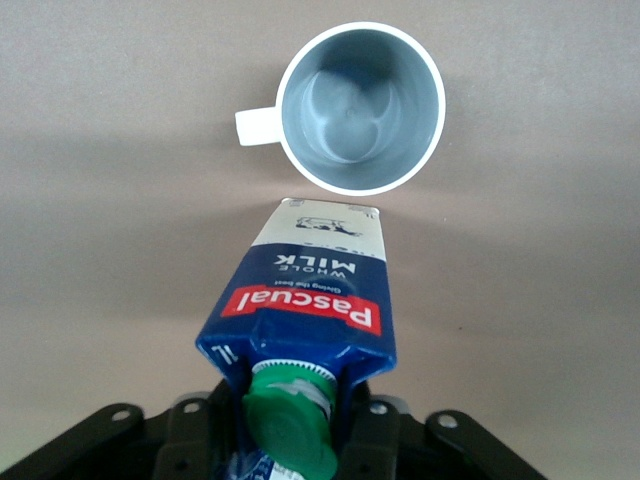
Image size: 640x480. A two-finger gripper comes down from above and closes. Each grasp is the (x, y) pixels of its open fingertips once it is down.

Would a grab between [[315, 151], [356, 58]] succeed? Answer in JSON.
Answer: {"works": false, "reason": "too_narrow"}

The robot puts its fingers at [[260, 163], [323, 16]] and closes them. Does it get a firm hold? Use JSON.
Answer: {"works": true}

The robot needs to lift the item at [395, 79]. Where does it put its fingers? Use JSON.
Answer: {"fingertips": [[307, 182], [366, 19]]}

